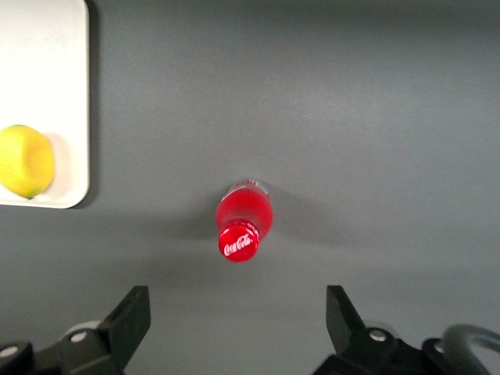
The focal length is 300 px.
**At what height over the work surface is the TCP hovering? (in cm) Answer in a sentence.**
The fingertips are 22.0cm off the work surface.

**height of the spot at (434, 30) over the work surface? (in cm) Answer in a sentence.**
Measured up from the work surface, the spot at (434, 30) is at 0.0cm.

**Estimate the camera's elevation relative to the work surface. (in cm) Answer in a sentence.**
The camera is 36.7cm above the work surface.

